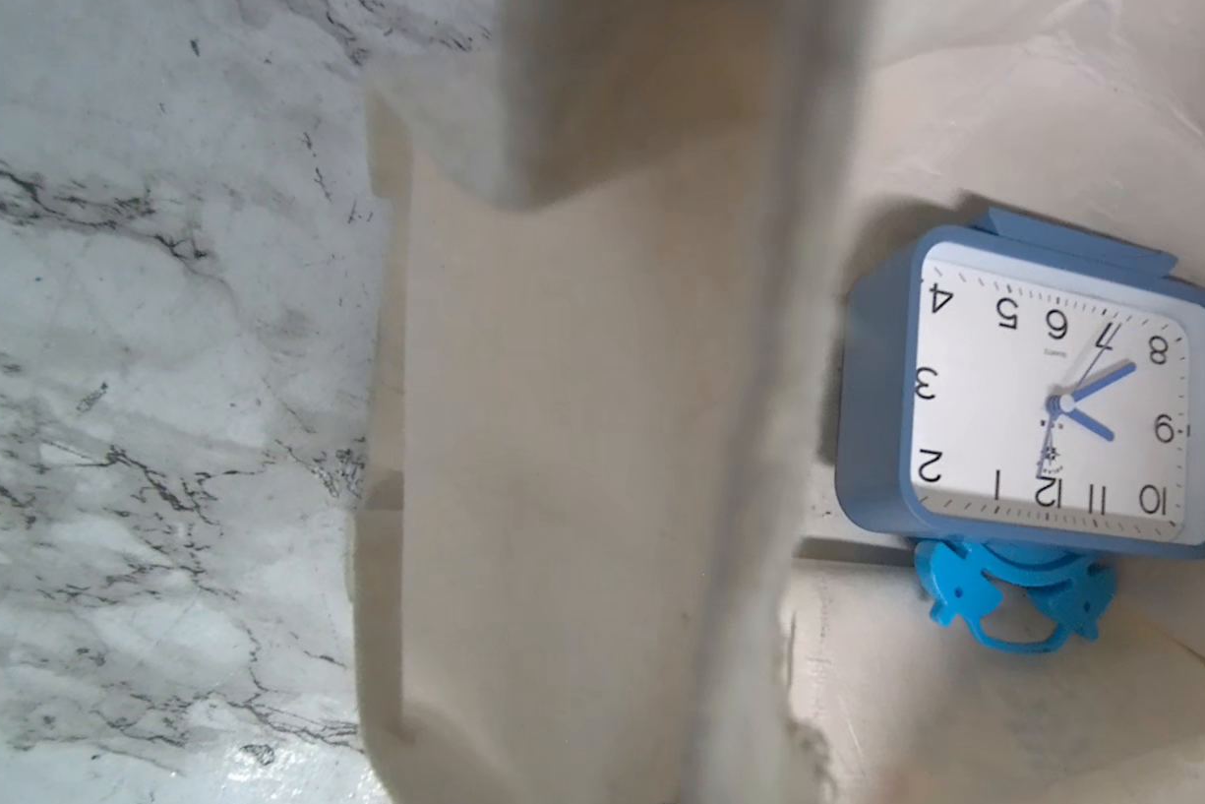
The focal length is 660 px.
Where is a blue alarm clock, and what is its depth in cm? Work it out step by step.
Location: (1035, 360)
Edges: (1032, 565), (1038, 220)
Size in pixels = √((1038 − 1032)² + (565 − 220)²) = 345 px
True size ≈ 11.8 cm
Distance from the camera = focal length × true size / size in pixels = 660 × 11.8 / 345 = 22.6 cm
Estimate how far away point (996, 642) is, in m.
0.253
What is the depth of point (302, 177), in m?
0.221
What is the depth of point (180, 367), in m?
0.212
